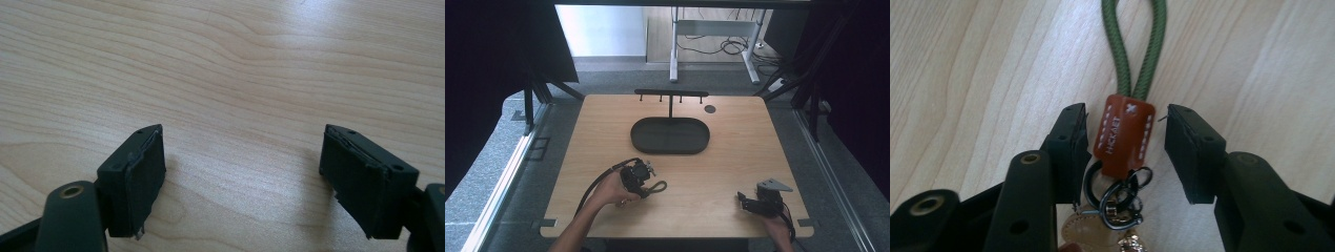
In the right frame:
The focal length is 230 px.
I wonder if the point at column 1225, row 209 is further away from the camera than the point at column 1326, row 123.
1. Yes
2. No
2
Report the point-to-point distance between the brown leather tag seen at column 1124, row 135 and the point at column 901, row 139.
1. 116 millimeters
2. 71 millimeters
1
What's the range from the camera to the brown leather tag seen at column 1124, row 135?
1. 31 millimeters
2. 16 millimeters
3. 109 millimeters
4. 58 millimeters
3
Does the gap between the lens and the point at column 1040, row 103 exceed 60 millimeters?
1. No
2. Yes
2
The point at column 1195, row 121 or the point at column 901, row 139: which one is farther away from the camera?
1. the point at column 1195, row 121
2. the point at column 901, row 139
2
